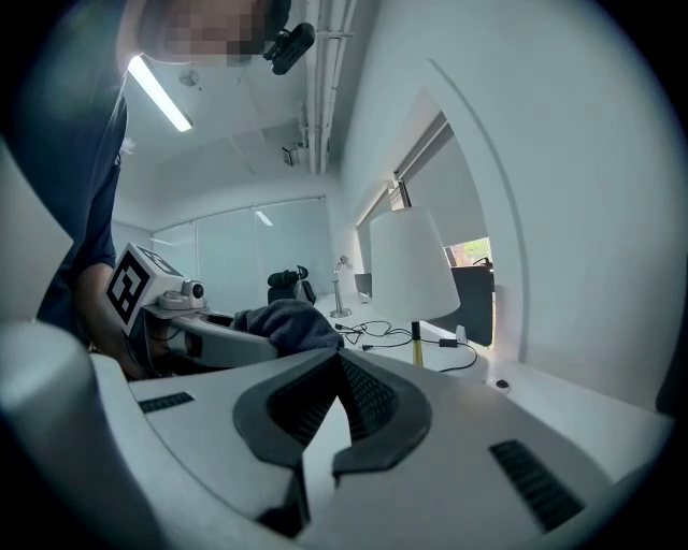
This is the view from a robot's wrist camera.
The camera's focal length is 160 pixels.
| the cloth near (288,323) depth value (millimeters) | 127 |
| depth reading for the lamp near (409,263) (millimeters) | 229 |
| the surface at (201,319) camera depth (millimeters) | 122 |
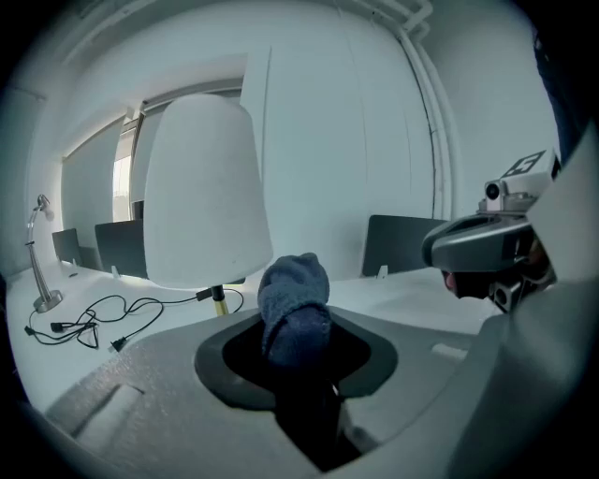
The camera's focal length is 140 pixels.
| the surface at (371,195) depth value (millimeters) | 591 |
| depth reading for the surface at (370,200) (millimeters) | 595 |
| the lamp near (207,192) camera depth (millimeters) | 101 |
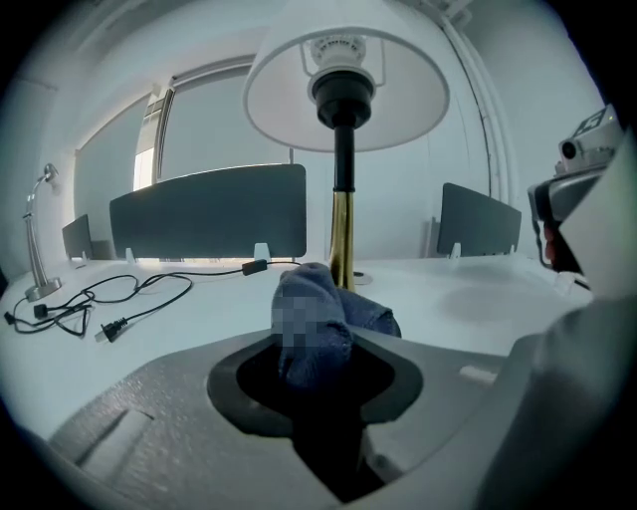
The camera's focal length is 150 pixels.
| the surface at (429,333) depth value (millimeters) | 151 |
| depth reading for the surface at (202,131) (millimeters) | 491 |
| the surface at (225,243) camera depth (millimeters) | 369 |
